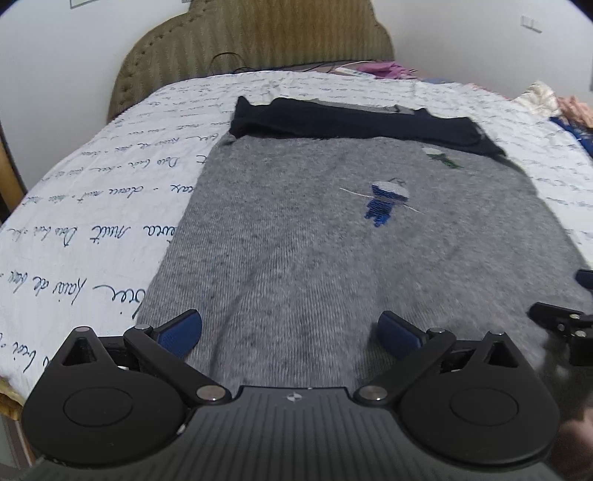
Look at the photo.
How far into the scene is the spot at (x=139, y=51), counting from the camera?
66.8 cm
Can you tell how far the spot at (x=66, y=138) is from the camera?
66.0 cm
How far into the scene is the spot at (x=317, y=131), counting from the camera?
33.4 cm
